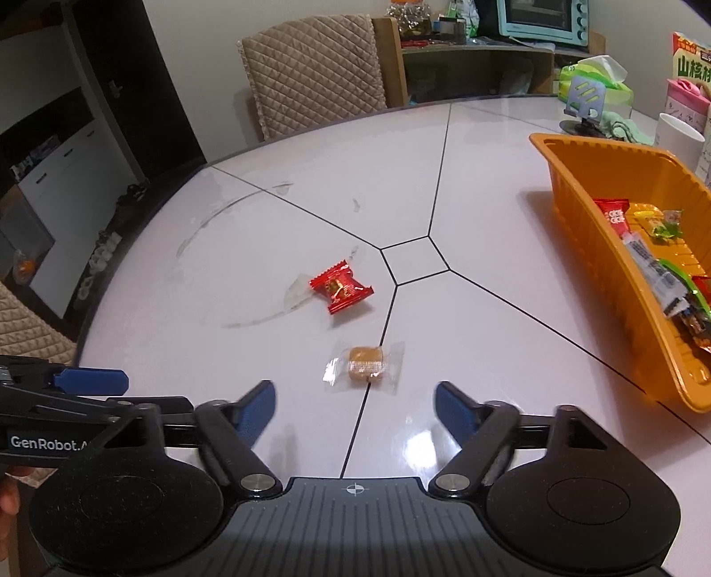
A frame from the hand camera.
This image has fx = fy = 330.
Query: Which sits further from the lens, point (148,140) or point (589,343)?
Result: Of point (589,343) and point (148,140), the one with the larger depth is point (148,140).
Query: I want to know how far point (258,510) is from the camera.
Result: The distance from the camera to point (258,510) is 4.8 cm.
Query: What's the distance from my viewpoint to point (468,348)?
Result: In camera coordinates, point (468,348) has a depth of 21.1 cm.
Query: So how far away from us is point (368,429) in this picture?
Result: Measured from the camera, point (368,429) is 19.0 cm away.
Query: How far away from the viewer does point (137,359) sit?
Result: The distance from the camera to point (137,359) is 25.7 cm.
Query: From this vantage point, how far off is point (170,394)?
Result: Measured from the camera, point (170,394) is 22.9 cm away.
